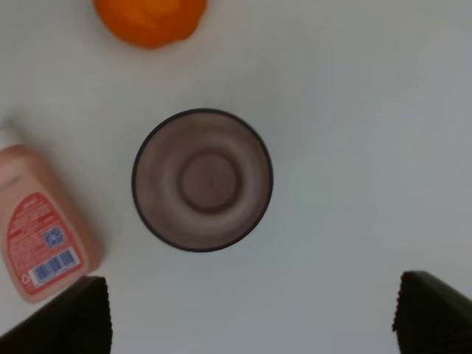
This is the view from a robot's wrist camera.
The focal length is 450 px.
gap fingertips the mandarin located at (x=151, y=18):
7.9 inches.
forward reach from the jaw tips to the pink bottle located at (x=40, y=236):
5.7 inches.
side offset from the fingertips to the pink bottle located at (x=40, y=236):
5.0 inches to the left.
